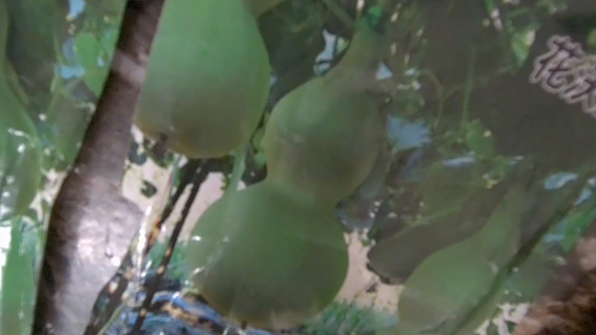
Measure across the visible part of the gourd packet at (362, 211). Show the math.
Real span ≈ 11.1 cm
Endpoints: (132, 144), (552, 268)
Apparent span = √((552 − 132)² + (268 − 144)²) = 438 px
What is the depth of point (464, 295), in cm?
8.9
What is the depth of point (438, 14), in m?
0.072
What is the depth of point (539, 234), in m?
0.086
